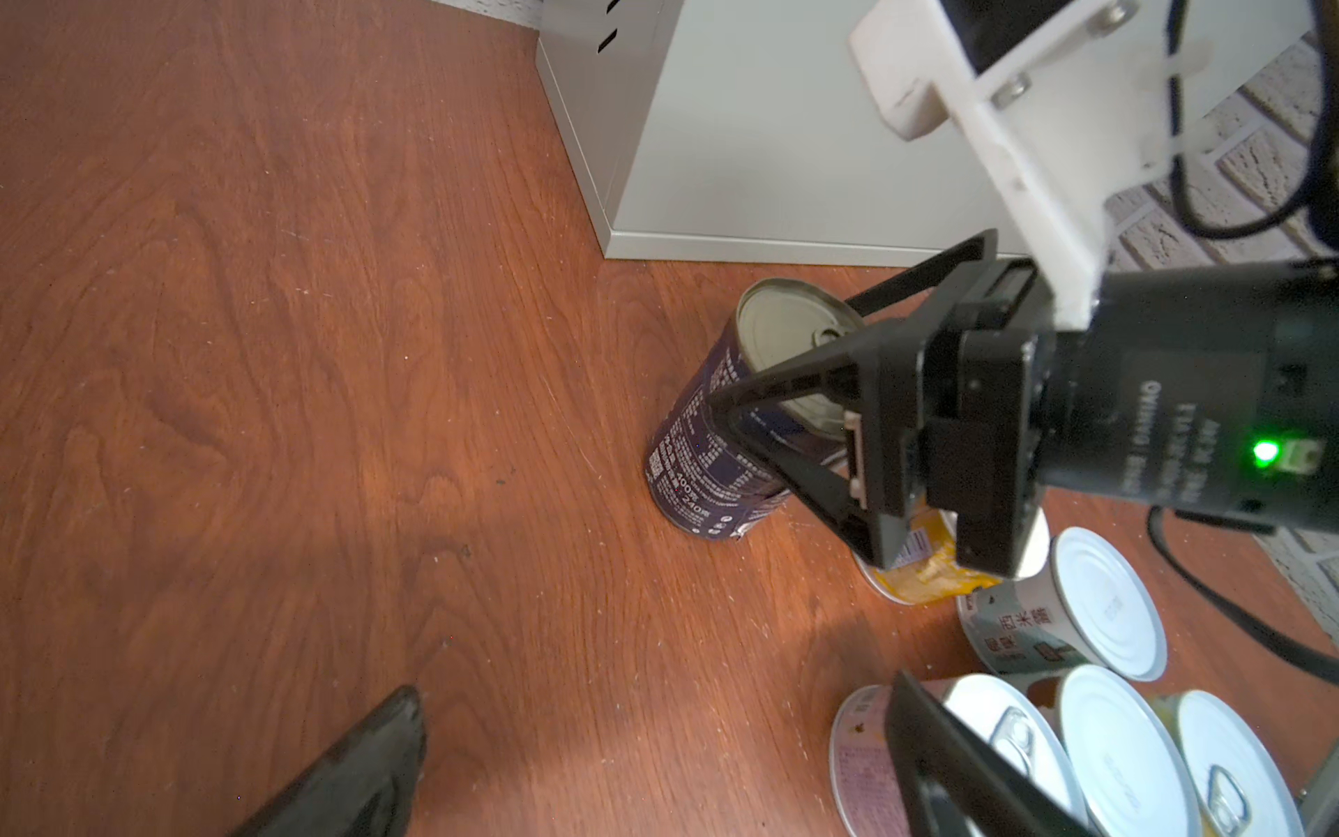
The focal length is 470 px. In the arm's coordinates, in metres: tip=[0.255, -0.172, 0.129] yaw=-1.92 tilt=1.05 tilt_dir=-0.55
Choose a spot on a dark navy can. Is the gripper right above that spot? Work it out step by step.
Dark navy can: pixel (684, 471)
Where the gripper would land: (554, 730)
Offset right in the image ≈ 0.043 m
Offset up in the image ≈ 0.096 m
Image right, in the arm's axes = (cos(yaw), sin(yaw)) = (cos(-1.92), sin(-1.92)) = (-0.342, -0.940)
Image up, in the arm's axes = (-sin(yaw), cos(yaw)) = (0.940, -0.342)
Move = offset right × image right + offset up × image up = 0.043 × (-0.342, -0.940) + 0.096 × (0.940, -0.342) = (0.076, -0.073) m
Goal = tip + move = (0.255, -0.172) + (0.076, -0.073) = (0.331, -0.245) m
Distance to move = √(0.076² + (-0.073)²) = 0.105 m
Lined up (within 0.02 m)? 0.105 ≥ 0.02, so no
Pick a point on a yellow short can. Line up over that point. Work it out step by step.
Yellow short can: pixel (921, 579)
Where the gripper would land: (554, 730)
Offset right in the image ≈ 0.181 m
Offset up in the image ≈ 0.064 m
Image right, in the arm's axes = (cos(yaw), sin(yaw)) = (cos(-1.92), sin(-1.92)) = (-0.342, -0.940)
Image up, in the arm's axes = (-sin(yaw), cos(yaw)) = (0.940, -0.342)
Move = offset right × image right + offset up × image up = 0.181 × (-0.342, -0.940) + 0.064 × (0.940, -0.342) = (-0.002, -0.192) m
Goal = tip + move = (0.255, -0.172) + (-0.002, -0.192) = (0.253, -0.364) m
Distance to move = √((-0.002)² + (-0.192)²) = 0.192 m
Already lined up (within 0.02 m)? 0.192 ≥ 0.02, so no
